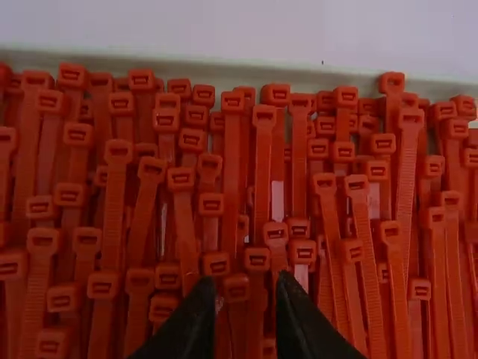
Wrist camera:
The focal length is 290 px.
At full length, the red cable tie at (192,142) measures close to 1.4 centimeters.
